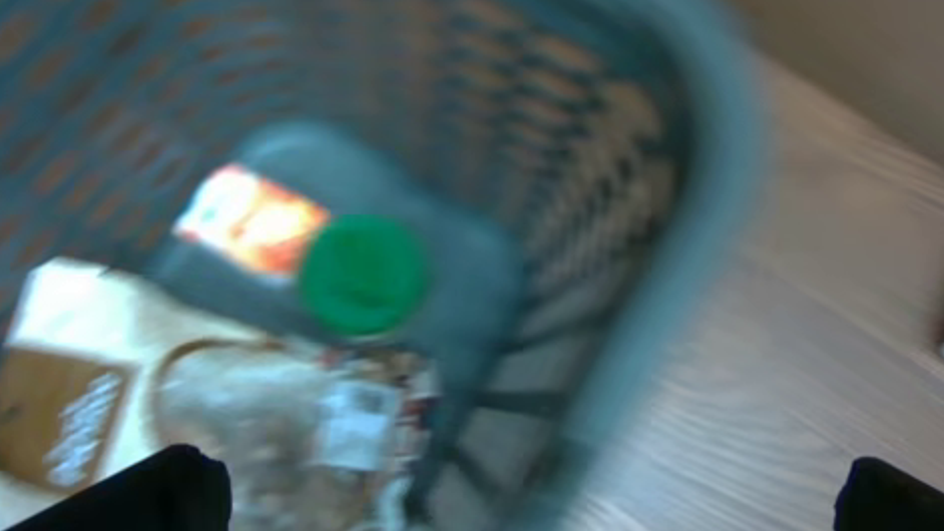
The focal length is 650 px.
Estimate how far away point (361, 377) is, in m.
0.387
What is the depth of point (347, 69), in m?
0.365
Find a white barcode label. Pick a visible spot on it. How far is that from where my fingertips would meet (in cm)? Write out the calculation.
Where the fingertips would meet: pixel (519, 486), depth ≈ 9.5 cm
White barcode label: pixel (359, 403), depth ≈ 38.1 cm
Ahead = object depth - fingertip depth = 38.1 - 9.5 = 28.6 cm
Right of the fingertips ≈ -9.6 cm
Down from the fingertips ≈ 5.2 cm
Distance = sqrt(ahead^2 + right^2 + down^2) = sqrt(28.6^2 + (-9.6)^2 + 5.2^2) = 30.6 cm
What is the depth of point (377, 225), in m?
0.442
